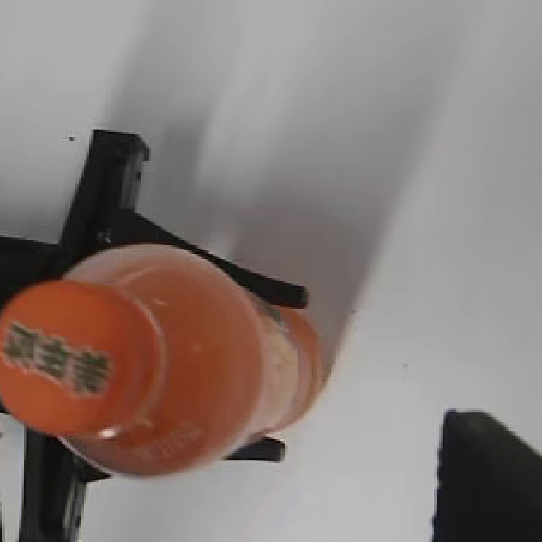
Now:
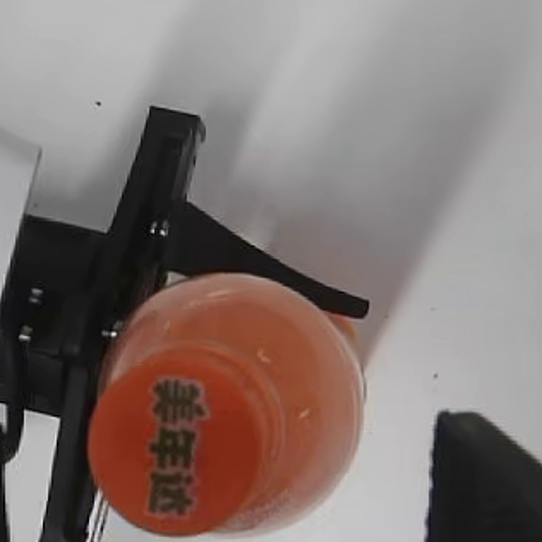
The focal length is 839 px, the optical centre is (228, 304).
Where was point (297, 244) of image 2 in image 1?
[259, 249]
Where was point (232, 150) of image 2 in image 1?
[191, 168]
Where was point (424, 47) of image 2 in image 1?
[358, 53]
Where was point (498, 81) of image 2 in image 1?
[429, 77]
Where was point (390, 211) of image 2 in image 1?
[342, 209]
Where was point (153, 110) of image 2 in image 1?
[97, 133]
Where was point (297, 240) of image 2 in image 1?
[259, 246]
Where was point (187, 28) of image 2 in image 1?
[141, 62]
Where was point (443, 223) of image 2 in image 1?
[393, 215]
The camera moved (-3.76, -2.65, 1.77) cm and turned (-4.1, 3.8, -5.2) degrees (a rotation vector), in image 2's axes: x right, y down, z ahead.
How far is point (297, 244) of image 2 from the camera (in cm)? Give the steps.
Match in image 1: (259, 249)
Lens distortion: small
With the camera's turn undone = (259, 249) rotated by (4.1, -3.8, 5.2) degrees = (211, 189)
Parallax in x = 211 - 297 = -86 px
Pixels from centre = 211 - 228 = -17 px
Depth = (focal length * move right - pixels from centre * move ahead) / parallax = (839 * (-3.76) - (-17) * 1.77) / (-86) = (-3154.64 - (-30.09)) / (-86) = -3124.55 / (-86) = 36.3 cm
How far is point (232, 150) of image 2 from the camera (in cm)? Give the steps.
Match in image 1: (191, 168)
Lens distortion: small
With the camera's turn undone = (191, 168) rotated by (4.1, -3.8, 5.2) degrees = (150, 99)
Parallax in x = 150 - 232 = -82 px
Pixels from centre = 150 - 228 = -78 px
Depth = (focal length * move right - pixels from centre * move ahead) / parallax = (839 * (-3.76) - (-78) * 1.77) / (-82) = (-3154.64 - (-138.06)) / (-82) = -3016.58 / (-82) = 36.8 cm
